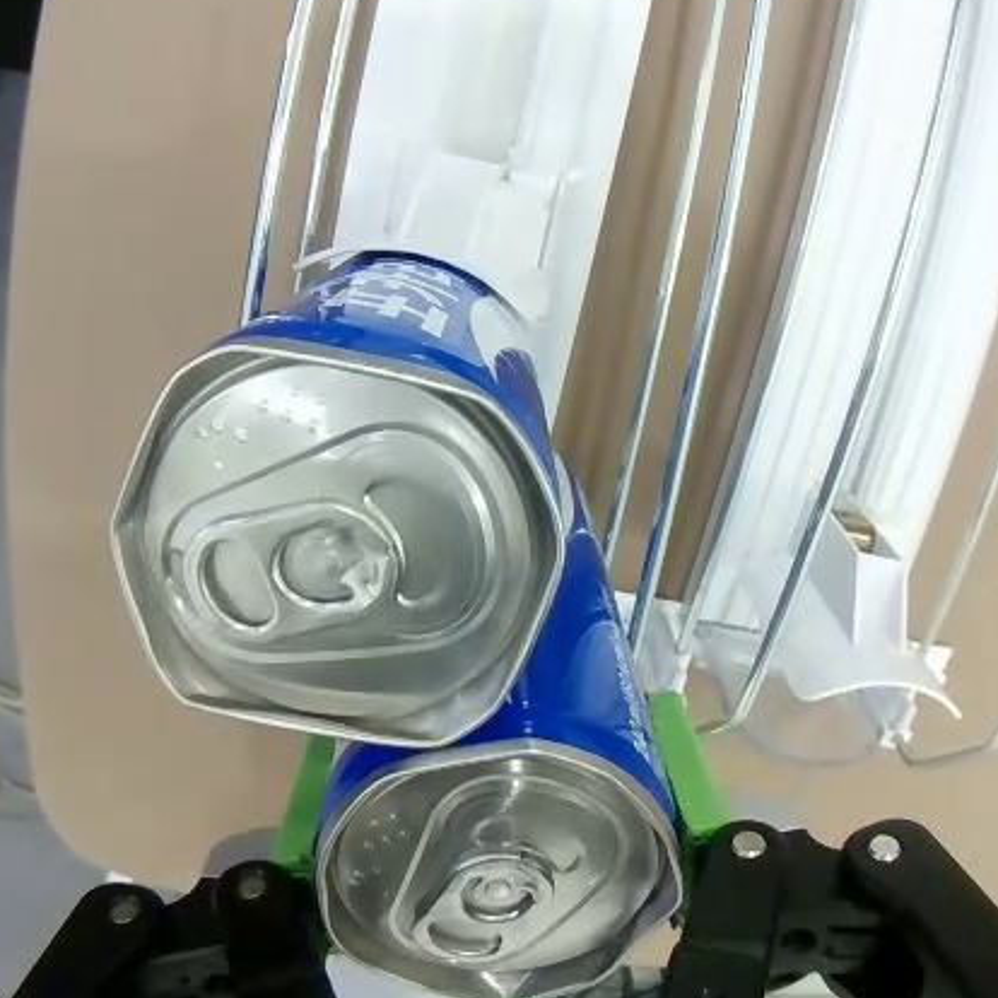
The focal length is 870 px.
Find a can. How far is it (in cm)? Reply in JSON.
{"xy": [341, 519], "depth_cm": 9.1}
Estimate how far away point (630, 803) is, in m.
0.11
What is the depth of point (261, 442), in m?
0.09
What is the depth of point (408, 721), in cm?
9.9
